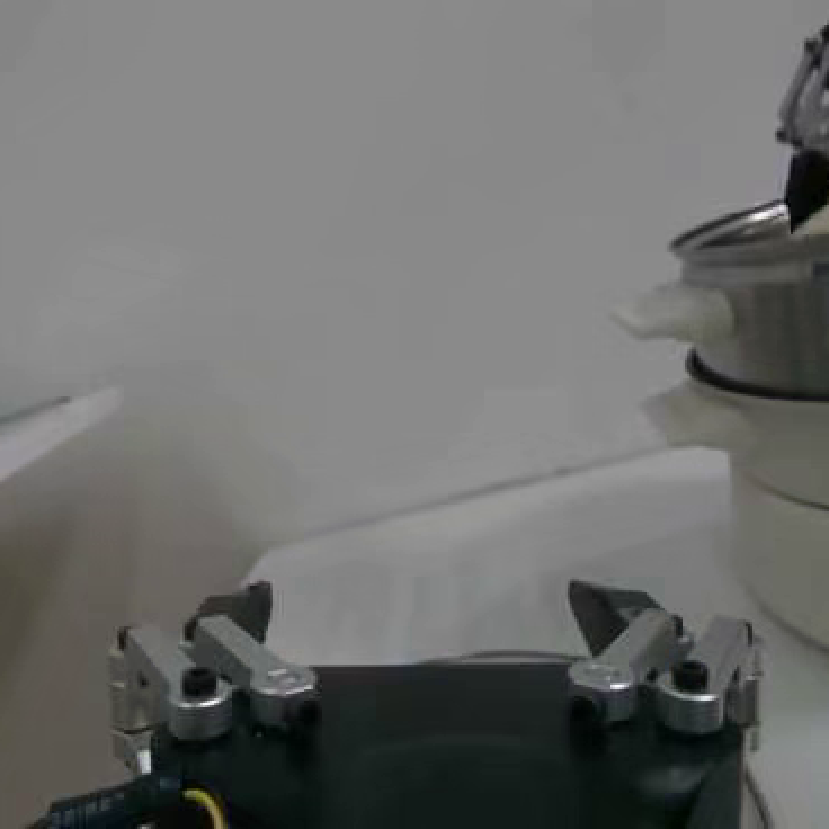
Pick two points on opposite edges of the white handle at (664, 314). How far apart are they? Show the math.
Physical size ≈ 6.1 cm
Edge pixels: (613, 314), (733, 314)
Size in pixels = 733 - 613 = 120 px
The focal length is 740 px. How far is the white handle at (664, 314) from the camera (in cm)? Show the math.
Depth = focal length · physical size / size in pixels = 740 · 6.1 / 120 = 37.6 cm
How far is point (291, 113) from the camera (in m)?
0.68
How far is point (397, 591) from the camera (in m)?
0.59
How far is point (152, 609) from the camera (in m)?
0.81
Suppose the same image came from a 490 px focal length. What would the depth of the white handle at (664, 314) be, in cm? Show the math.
Depth = focal length · physical size / size in pixels = 490 · 6.1 / 120 = 24.9 cm
